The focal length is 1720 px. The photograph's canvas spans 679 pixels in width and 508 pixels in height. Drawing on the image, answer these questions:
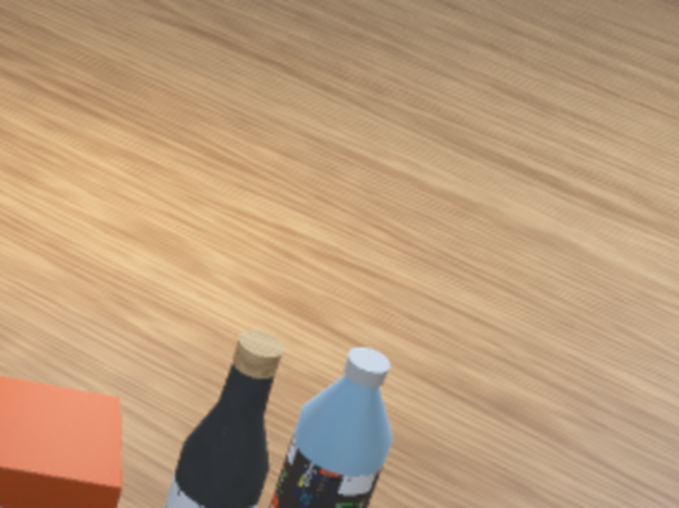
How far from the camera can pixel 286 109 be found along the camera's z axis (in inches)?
79.95

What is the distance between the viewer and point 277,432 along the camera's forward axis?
1.452m

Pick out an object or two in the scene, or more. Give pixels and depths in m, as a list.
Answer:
- box (10, 444): 1.268 m
- bottle (327, 480): 1.232 m

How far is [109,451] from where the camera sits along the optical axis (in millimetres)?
1297

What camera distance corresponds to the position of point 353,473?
1.230 metres

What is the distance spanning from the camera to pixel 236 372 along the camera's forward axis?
44.06 inches
